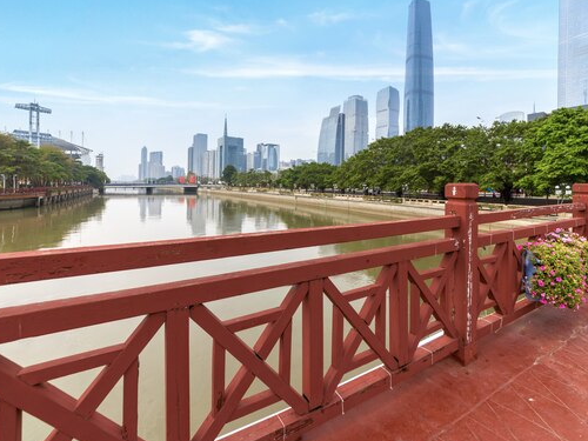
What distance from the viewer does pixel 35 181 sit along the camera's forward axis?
6002 cm

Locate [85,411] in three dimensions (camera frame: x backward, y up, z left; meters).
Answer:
(-1.24, -0.67, 0.73)

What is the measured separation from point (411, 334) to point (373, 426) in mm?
632

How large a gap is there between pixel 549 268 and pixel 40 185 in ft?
254

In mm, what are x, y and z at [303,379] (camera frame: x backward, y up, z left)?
(-1832, -830, -54)

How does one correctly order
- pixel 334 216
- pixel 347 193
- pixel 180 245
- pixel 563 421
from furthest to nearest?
1. pixel 347 193
2. pixel 334 216
3. pixel 563 421
4. pixel 180 245

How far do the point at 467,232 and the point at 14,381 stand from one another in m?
2.55

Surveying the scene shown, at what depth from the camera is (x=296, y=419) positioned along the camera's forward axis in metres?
1.77

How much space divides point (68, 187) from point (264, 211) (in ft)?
164

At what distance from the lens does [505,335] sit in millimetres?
3172

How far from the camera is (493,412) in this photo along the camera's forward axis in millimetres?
2119

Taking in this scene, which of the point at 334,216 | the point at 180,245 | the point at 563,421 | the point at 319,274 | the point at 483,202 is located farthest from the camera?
the point at 334,216

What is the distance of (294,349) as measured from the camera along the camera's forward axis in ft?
20.4

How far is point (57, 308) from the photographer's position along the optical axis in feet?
3.75

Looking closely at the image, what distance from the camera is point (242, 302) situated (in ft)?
29.9

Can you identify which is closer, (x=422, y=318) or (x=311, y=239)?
(x=311, y=239)

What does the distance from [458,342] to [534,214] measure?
1.48 meters

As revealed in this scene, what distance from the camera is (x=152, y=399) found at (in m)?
5.00

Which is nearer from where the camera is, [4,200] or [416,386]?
[416,386]

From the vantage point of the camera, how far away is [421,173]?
105 ft

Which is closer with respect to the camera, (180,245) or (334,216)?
(180,245)

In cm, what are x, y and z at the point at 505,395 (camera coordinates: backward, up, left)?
(-228, -115, -139)

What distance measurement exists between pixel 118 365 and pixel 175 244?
0.48 m
